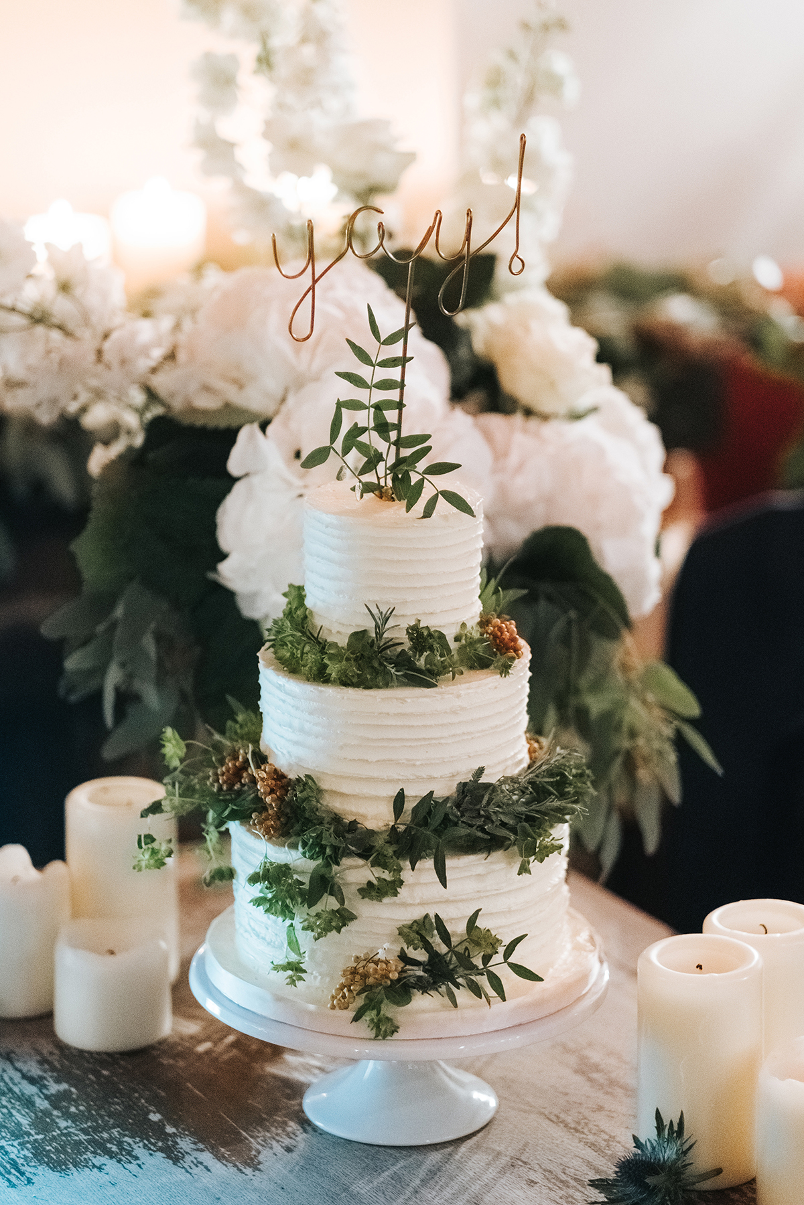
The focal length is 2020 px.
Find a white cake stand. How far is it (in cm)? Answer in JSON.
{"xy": [396, 1066], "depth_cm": 141.3}
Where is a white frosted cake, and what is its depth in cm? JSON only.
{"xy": [394, 762], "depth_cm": 130.3}
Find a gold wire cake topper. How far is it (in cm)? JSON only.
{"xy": [411, 269], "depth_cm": 124.2}
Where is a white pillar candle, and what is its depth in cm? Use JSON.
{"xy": [701, 1048], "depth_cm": 128.4}
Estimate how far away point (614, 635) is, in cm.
157.4
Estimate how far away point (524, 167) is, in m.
1.728
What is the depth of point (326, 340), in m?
1.494
